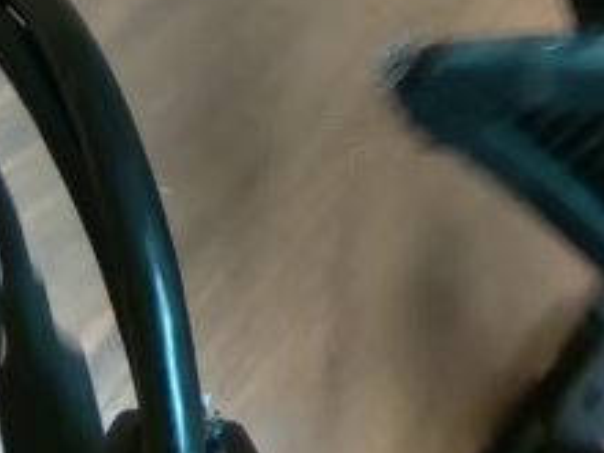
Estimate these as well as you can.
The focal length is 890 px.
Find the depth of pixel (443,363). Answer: 48.2 cm
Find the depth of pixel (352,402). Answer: 44.5 cm
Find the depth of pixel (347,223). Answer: 44.3 cm
